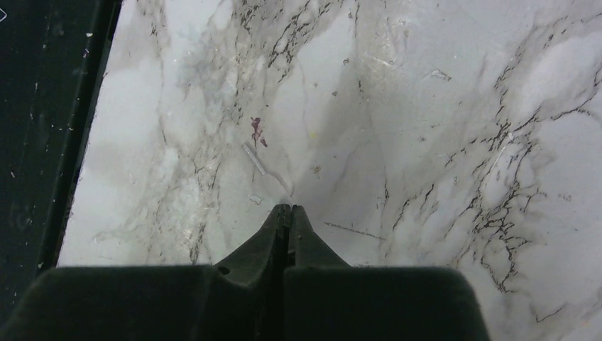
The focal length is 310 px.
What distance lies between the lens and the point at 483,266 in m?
0.157

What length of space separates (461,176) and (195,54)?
0.137 meters

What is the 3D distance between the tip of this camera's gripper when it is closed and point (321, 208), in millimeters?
15

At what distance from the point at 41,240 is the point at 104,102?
8.4cm

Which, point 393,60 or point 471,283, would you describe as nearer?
point 393,60

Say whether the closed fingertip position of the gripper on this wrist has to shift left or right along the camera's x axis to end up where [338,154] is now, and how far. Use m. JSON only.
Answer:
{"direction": "right", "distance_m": 0.022}

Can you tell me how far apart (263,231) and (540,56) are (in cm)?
14.3

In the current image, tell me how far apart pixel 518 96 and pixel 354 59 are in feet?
0.254

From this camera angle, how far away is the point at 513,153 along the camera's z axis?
14.5cm

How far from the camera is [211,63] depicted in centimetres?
13.9

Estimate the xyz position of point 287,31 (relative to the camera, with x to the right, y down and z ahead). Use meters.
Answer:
(-0.007, -0.062, 0.136)

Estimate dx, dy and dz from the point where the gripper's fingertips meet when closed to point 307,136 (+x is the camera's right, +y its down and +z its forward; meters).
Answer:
(0.007, -0.036, -0.004)

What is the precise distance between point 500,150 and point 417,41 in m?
0.065

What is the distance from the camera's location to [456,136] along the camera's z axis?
14.4cm

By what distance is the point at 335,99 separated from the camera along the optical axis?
142mm

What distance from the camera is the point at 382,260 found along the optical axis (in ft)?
0.518

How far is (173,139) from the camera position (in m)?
0.147

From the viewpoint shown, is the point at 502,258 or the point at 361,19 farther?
the point at 502,258

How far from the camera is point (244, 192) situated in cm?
15.2

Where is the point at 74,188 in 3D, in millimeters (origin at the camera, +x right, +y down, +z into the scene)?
(-117, 8, 156)

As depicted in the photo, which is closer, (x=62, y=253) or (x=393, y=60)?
(x=393, y=60)

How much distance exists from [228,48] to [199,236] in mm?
93

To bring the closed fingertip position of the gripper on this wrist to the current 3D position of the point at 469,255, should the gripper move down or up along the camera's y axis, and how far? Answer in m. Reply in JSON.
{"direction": "down", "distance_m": 0.024}

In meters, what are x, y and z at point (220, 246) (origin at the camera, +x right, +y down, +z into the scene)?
(-0.042, 0.038, 0.158)

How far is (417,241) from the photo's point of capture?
0.509ft
